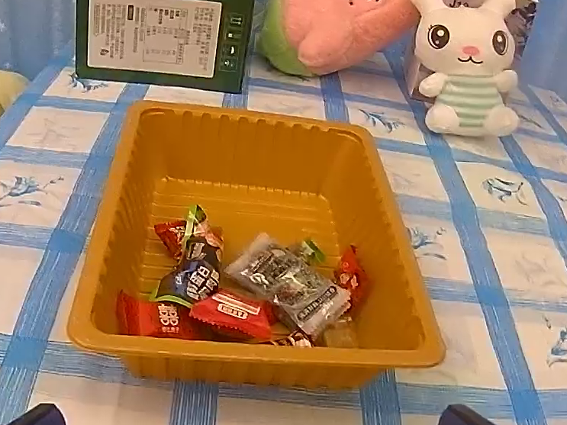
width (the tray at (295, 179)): 213 millimetres.
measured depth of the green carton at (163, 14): 587 millimetres.
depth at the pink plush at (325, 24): 642 millimetres.
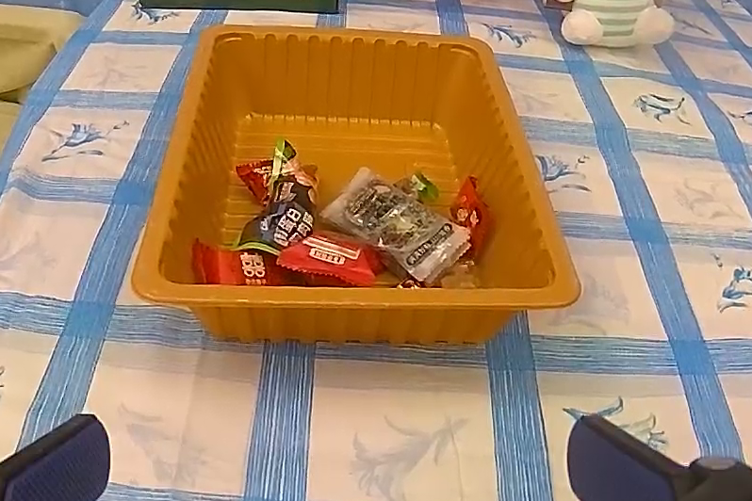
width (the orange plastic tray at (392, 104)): 213 millimetres.
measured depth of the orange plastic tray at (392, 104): 528 millimetres.
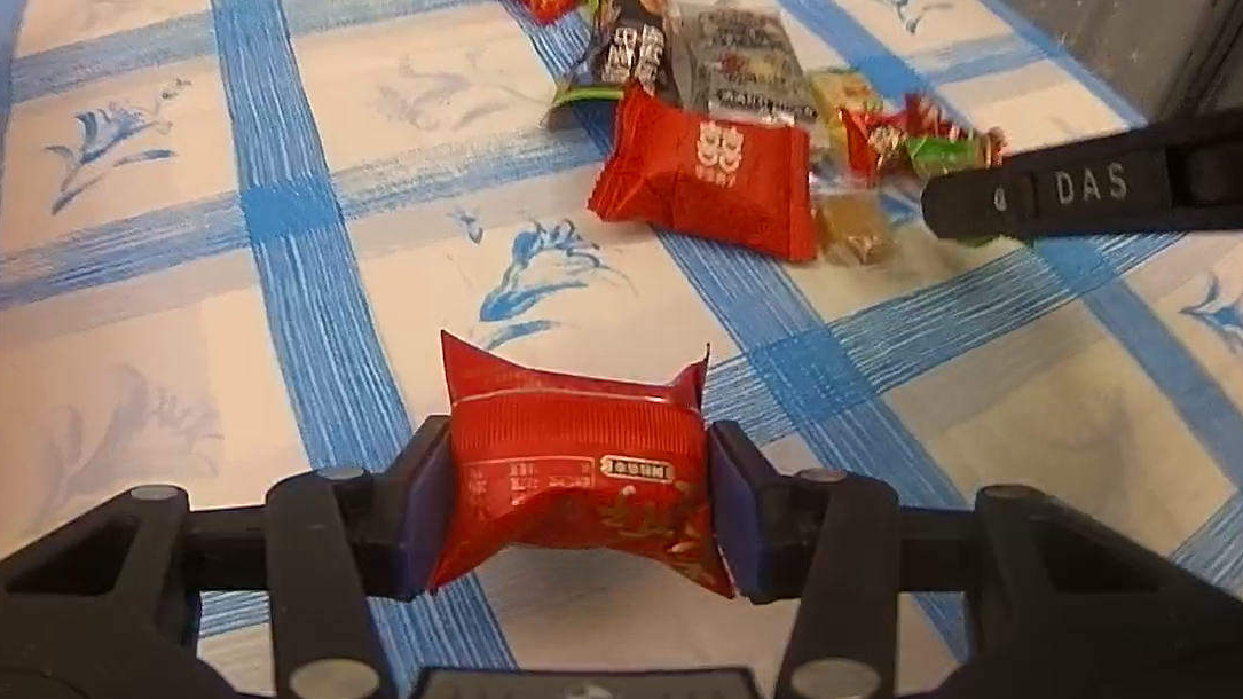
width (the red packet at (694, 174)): 36 millimetres.
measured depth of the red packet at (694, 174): 244 millimetres.
